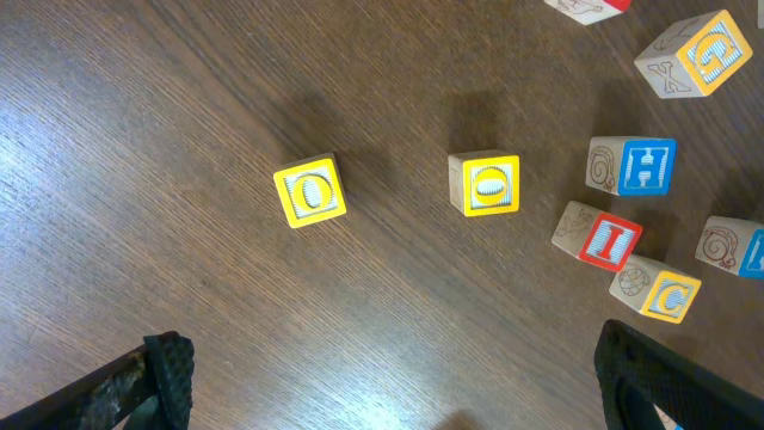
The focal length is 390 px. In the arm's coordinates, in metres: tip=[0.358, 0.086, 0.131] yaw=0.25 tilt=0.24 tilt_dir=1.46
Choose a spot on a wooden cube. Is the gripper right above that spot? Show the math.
Wooden cube: at (698, 53)
Where the gripper would land: (360, 217)
Gap right in the picture ≈ 0.170 m
Gap up in the picture ≈ 0.092 m
Picture right, in the arm's axes = (cos(yaw), sin(yaw)) = (cos(0.25), sin(0.25)) = (0.969, 0.247)
Picture up, in the arm's axes = (-sin(yaw), cos(yaw)) = (-0.247, 0.969)
Move = gap right × picture right + gap up × picture up = 0.170 × (0.969, 0.247) + 0.092 × (-0.247, 0.969) = (0.142, 0.131) m
Target = tip + move = (0.358, 0.086) + (0.142, 0.131) = (0.500, 0.217) m
Length of the move = √(0.142² + 0.131²) = 0.193 m
Lined up (within 0.02 m)? 0.193 ≥ 0.02, so no
